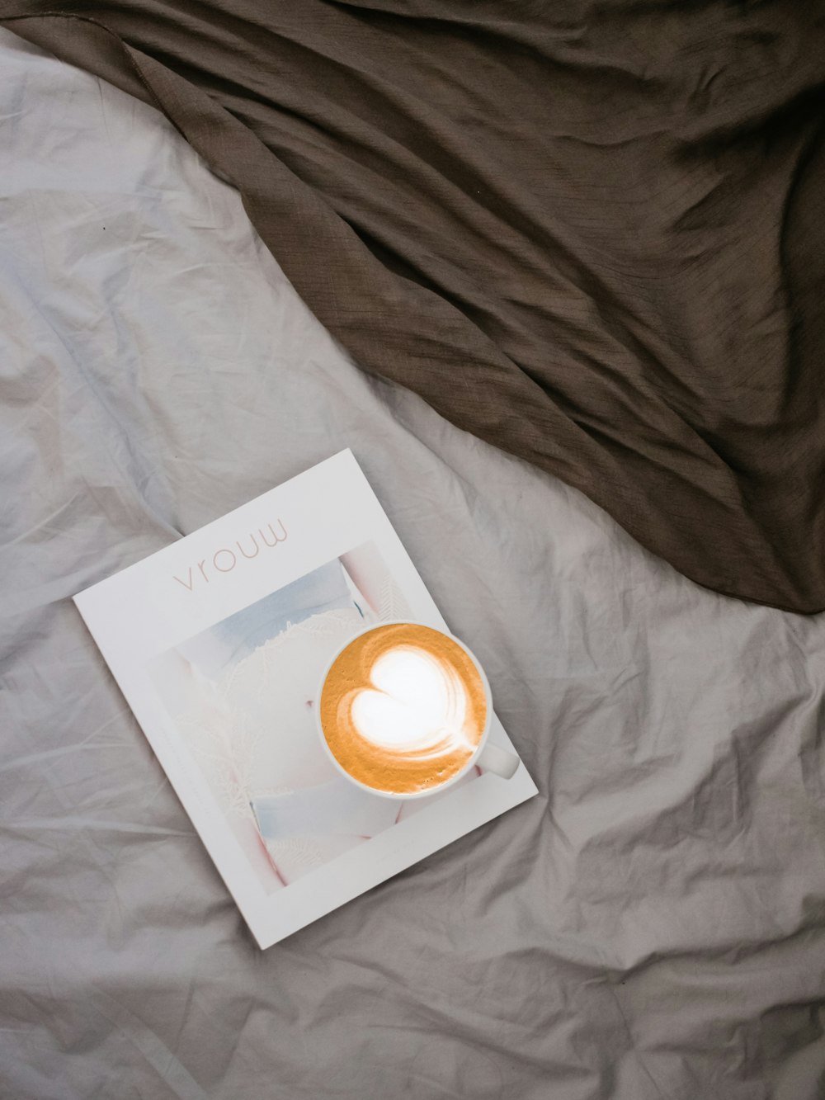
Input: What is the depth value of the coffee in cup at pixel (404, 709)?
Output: 77 centimetres
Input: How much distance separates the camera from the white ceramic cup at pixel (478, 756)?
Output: 77 centimetres
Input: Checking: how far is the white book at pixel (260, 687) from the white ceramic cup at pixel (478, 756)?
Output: 15 centimetres
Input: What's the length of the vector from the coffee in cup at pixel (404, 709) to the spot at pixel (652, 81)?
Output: 44 centimetres
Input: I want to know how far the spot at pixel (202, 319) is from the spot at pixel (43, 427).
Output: 12 centimetres
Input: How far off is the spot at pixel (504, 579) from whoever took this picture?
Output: 84 centimetres
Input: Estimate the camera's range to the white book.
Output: 83 centimetres
